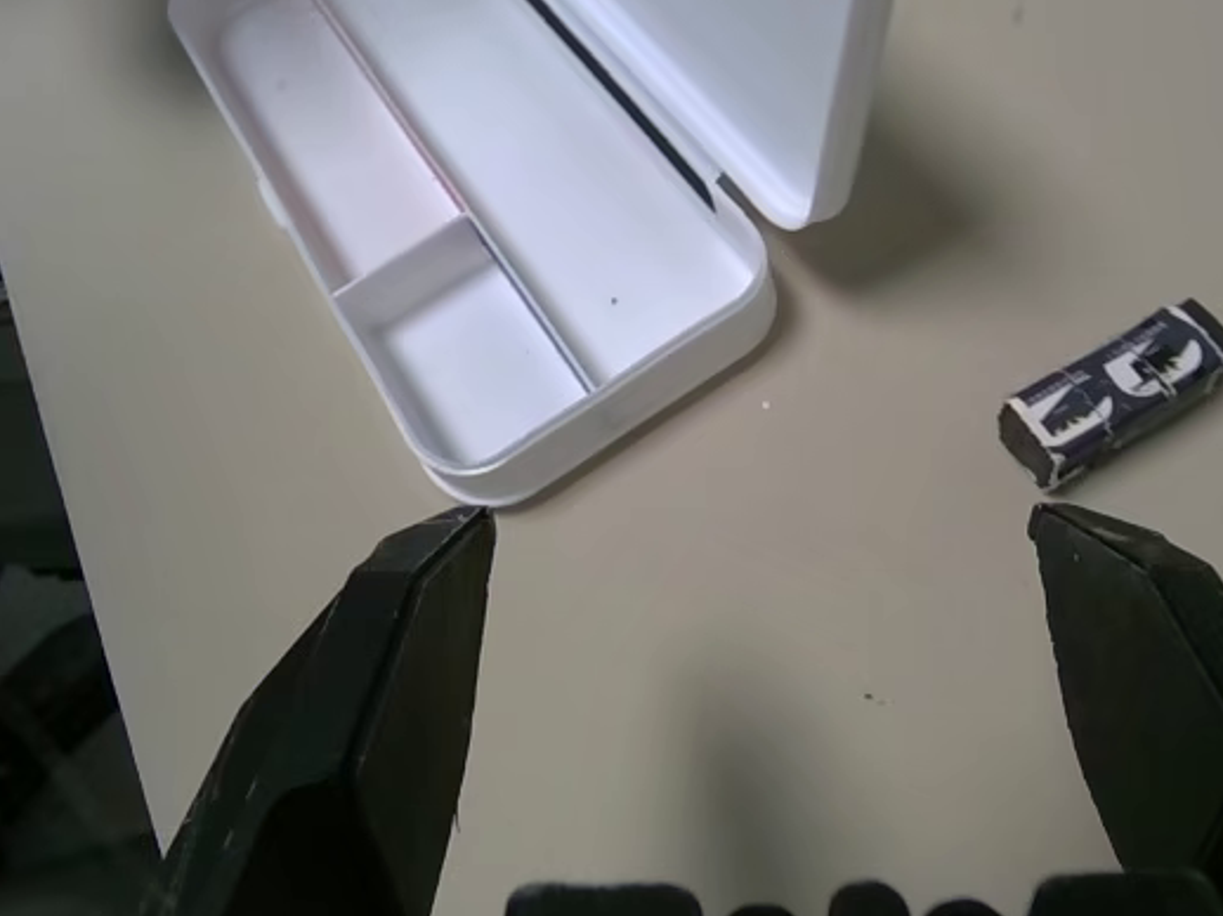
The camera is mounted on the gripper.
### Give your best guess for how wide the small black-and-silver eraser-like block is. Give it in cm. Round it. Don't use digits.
two centimetres

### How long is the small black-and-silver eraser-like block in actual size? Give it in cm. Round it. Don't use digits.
five centimetres

